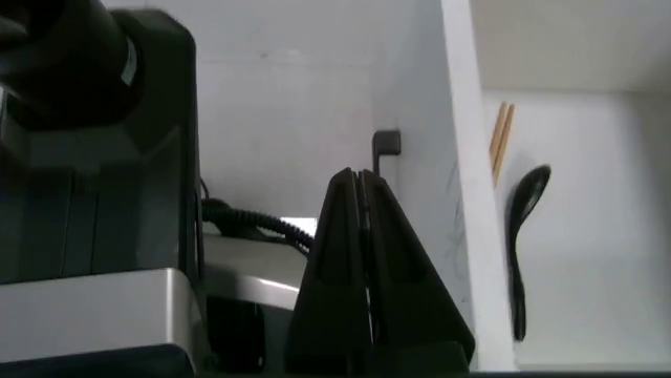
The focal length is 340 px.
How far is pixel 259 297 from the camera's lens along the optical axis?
1.420 ft

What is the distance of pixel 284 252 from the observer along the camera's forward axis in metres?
0.465

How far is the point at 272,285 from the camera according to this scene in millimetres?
440

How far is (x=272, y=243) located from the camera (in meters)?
0.476

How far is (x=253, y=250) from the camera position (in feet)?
1.519

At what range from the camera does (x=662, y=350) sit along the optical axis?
33.4cm
